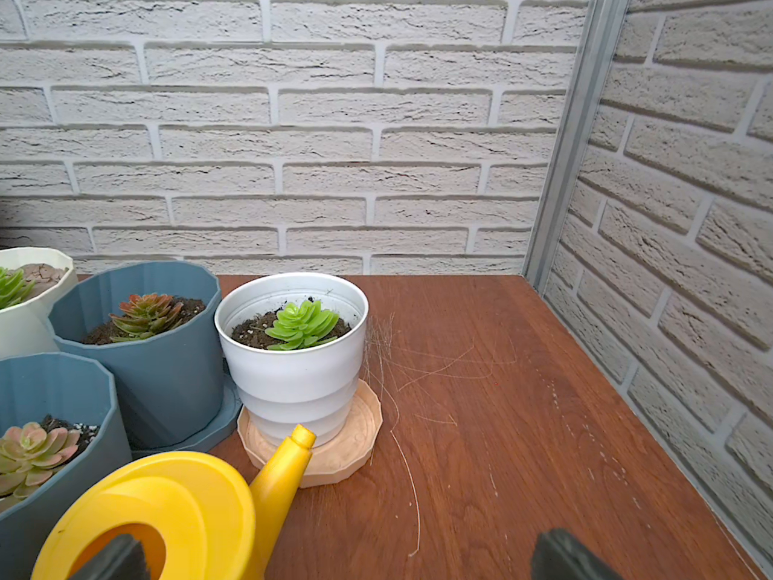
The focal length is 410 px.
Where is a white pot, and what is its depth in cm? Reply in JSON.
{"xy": [296, 387], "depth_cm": 31.1}
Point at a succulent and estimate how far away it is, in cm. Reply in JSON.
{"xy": [30, 453], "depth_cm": 25.2}
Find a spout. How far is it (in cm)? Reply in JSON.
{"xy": [275, 483], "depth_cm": 21.8}
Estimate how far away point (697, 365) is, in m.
0.408
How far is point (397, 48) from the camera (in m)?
0.544
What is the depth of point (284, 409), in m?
0.325
